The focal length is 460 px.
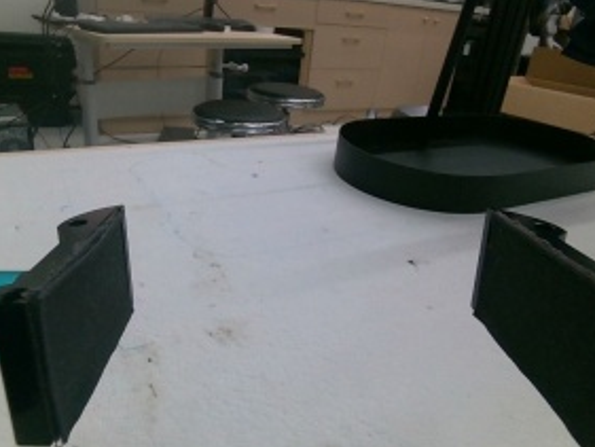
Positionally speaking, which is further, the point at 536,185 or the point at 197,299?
the point at 536,185

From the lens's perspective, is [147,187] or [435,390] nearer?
[435,390]

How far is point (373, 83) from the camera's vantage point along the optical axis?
2791 mm

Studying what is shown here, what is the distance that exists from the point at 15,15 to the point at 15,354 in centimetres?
302.5

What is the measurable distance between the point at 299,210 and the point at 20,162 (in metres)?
0.244

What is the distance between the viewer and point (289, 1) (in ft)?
7.518

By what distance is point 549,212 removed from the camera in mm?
395

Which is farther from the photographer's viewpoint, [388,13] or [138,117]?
[388,13]

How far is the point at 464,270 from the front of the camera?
0.296m

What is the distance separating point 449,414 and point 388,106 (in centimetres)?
289.8

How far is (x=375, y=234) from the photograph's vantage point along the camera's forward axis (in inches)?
12.88

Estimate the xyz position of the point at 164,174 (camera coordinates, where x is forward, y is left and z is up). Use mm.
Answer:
(385, 114, 42)

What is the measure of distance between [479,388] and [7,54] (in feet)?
8.407

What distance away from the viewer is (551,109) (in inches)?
80.11

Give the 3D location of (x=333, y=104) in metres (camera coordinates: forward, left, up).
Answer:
(2.699, -0.205, 0.694)

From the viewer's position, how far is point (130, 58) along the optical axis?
2037 millimetres

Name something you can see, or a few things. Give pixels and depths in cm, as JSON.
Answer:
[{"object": "tray", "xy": [475, 157], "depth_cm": 52.4}]

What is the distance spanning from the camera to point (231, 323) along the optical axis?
21.5 cm
